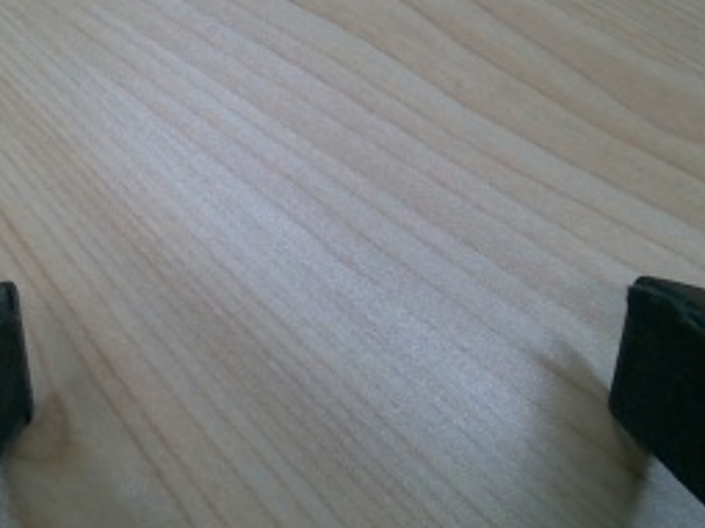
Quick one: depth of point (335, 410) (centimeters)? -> 9.6 centimeters
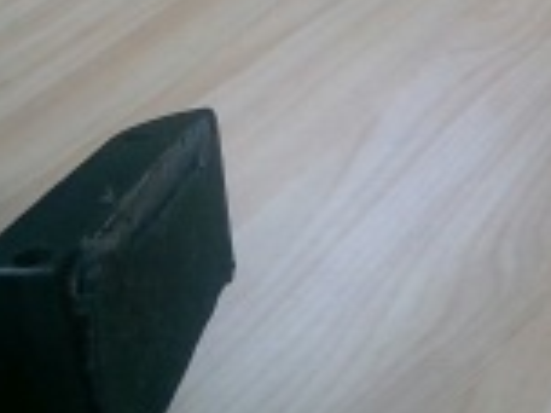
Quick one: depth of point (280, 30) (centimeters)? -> 32.9 centimeters
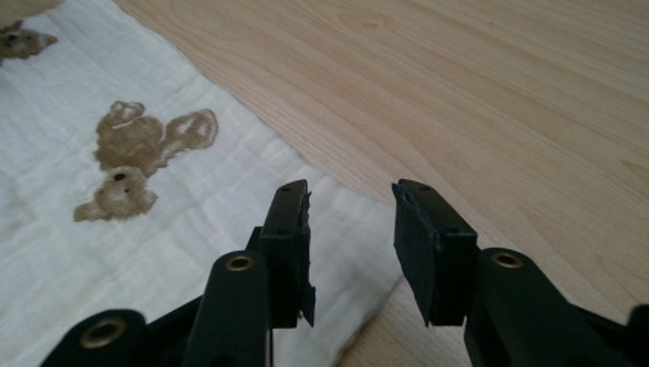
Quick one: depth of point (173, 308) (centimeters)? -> 13.0 centimeters
